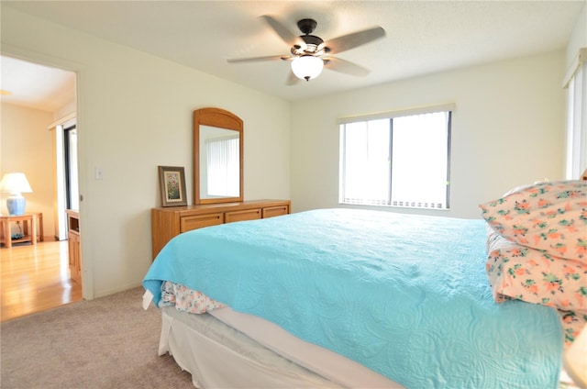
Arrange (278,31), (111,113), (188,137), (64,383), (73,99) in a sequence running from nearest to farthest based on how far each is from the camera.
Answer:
(64,383) → (278,31) → (111,113) → (188,137) → (73,99)

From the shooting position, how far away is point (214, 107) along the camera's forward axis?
3752 mm

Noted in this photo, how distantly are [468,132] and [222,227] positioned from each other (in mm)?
3037

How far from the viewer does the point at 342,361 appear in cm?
109

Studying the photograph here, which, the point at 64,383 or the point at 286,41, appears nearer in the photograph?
the point at 64,383

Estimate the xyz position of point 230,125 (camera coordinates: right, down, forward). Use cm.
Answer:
(-86, -95, 397)

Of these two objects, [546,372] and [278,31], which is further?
[278,31]

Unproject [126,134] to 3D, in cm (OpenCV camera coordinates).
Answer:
(-171, -61, 296)

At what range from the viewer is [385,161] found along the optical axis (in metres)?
4.07

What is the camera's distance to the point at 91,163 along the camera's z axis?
2.71 meters

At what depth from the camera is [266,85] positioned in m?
4.09

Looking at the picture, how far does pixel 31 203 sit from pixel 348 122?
230 inches

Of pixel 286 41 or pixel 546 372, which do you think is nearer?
pixel 546 372

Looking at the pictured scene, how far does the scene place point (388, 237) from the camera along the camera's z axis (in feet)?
5.77

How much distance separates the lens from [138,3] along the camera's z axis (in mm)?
2145

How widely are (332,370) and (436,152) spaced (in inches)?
128

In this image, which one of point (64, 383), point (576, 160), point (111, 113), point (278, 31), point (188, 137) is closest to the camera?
point (64, 383)

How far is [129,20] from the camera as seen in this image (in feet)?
7.86

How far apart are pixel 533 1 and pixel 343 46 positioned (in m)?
1.40

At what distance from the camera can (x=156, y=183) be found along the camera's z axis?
3.23 metres

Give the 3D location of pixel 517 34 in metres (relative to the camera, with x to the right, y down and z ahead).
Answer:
(1.99, -1.42, 2.57)

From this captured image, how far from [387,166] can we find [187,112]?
272 centimetres

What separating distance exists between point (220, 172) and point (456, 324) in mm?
3423
